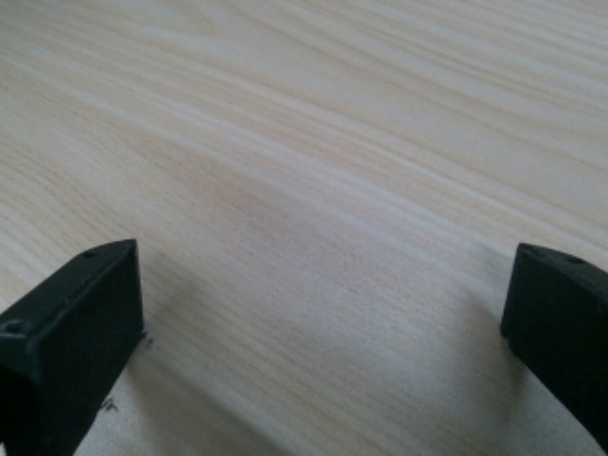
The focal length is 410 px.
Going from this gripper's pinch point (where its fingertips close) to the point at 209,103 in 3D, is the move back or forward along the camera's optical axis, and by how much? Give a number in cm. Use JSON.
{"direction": "forward", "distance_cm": 2.2}

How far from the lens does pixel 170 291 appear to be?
4.13 inches

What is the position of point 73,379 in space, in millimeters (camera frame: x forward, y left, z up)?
(58, 34, -22)

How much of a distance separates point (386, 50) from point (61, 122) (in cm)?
11.5

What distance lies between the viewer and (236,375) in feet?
0.32

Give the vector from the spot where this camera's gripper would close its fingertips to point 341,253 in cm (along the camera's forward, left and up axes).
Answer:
(0.1, -0.8, -0.1)

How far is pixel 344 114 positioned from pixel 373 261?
0.05 meters

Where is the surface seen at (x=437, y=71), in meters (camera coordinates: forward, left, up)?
(0.148, -0.047, 0.056)

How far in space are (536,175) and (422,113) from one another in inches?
1.57

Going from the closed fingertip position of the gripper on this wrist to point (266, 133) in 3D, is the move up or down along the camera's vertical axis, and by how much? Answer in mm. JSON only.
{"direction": "up", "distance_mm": 36}

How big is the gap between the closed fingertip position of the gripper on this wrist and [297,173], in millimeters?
26

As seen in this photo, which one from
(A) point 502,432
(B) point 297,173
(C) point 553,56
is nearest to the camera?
(A) point 502,432

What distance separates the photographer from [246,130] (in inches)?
5.14

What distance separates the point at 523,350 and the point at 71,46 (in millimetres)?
168

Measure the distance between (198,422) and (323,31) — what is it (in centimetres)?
13.7

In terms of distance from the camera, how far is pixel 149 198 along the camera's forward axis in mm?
117

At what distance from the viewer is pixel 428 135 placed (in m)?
0.13

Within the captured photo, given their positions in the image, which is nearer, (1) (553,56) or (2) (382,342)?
(2) (382,342)

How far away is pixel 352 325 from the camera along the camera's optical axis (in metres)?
0.10

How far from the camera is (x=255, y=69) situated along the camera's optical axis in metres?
0.14

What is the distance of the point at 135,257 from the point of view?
78mm

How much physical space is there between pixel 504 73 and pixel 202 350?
0.14m

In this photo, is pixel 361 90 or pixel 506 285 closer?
pixel 506 285

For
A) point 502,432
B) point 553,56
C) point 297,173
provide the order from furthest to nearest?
point 553,56
point 297,173
point 502,432

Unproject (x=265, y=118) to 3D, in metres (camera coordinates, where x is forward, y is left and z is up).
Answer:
(0.133, 0.013, 0.035)

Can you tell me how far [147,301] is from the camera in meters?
0.10

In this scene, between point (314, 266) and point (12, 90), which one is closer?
point (314, 266)
